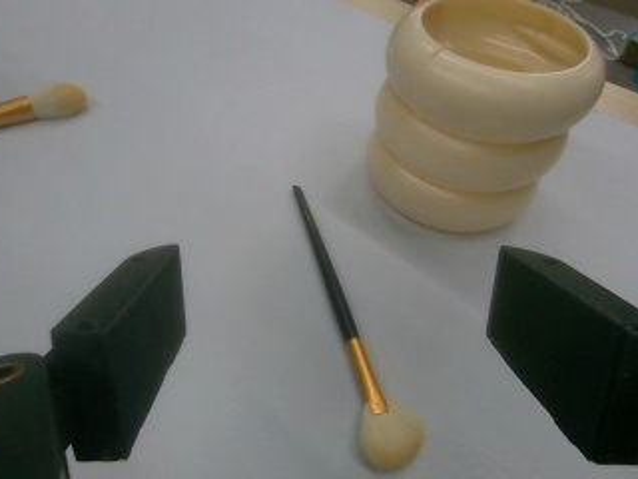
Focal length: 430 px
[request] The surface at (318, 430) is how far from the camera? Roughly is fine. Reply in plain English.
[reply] 184 mm or so.
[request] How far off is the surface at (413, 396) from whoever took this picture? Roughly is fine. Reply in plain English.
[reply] The camera is 196 mm from the surface at (413, 396).
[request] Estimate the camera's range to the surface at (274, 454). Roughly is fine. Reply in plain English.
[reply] Roughly 177 mm.
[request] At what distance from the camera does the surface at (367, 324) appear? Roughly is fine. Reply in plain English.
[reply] Roughly 217 mm from the viewpoint.
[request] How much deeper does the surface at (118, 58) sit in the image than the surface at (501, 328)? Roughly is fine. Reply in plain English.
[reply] 254 mm farther.
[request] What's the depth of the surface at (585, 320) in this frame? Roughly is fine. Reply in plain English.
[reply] About 76 mm from the camera.
